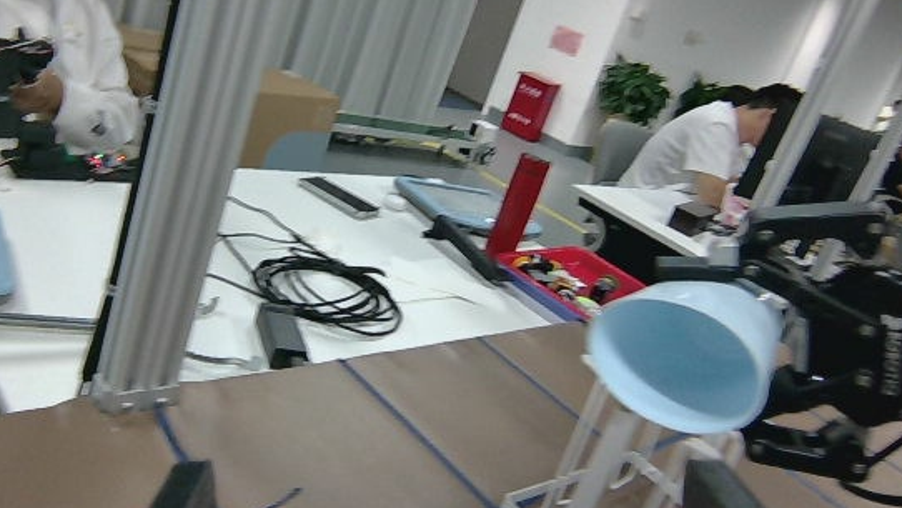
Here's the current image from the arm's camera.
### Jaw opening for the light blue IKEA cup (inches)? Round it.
4 inches

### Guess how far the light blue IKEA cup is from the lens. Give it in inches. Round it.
17 inches

